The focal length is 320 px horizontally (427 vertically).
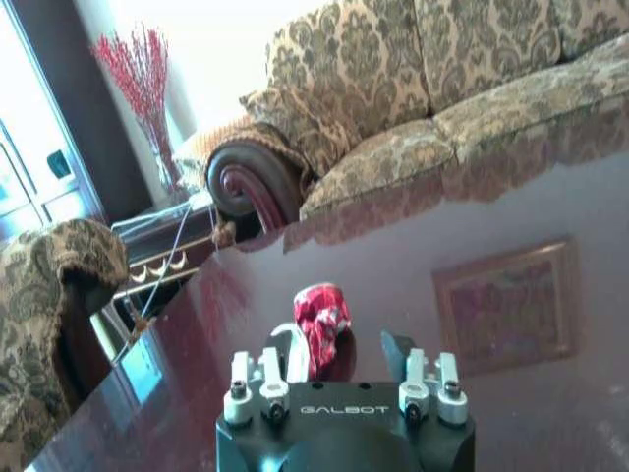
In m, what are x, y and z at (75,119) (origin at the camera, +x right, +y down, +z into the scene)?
(-1.448, -0.547, 1.896)

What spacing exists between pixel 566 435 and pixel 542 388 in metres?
0.026

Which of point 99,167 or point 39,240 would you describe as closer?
point 39,240

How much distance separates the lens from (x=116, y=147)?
7.030ft

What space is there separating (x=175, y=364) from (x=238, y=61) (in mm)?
1860

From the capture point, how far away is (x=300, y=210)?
1.150 m

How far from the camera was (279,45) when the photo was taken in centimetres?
160.7

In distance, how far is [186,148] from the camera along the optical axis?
1.689 meters

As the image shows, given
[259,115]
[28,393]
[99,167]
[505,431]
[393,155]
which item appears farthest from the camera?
[99,167]

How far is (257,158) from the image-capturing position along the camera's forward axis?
45.22 inches

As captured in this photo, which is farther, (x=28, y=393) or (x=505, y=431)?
(x=28, y=393)

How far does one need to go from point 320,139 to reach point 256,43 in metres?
0.963

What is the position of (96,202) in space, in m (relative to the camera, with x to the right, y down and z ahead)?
(-1.359, -0.181, 1.956)

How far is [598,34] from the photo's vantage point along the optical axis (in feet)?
4.128

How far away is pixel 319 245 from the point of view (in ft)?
1.730

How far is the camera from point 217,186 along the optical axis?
3.925 feet

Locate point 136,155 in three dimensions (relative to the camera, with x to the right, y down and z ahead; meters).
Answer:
(-1.302, -0.461, 2.285)

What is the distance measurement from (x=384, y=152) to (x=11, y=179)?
235.3cm

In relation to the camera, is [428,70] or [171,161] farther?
[171,161]

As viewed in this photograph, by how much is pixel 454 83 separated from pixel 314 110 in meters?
0.644

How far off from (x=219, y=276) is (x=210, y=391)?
0.284 meters

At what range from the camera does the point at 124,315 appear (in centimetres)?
157.1

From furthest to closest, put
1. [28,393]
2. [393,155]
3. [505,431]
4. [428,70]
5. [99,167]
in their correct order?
1. [99,167]
2. [428,70]
3. [393,155]
4. [28,393]
5. [505,431]
